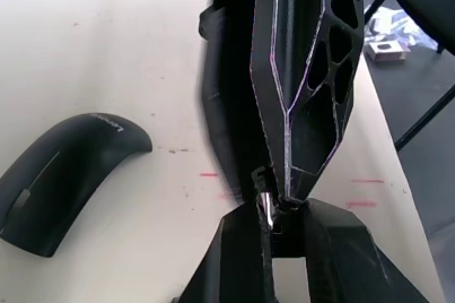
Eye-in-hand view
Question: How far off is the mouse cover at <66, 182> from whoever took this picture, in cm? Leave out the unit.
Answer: 24.8

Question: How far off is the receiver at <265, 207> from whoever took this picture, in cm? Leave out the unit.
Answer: 9.3

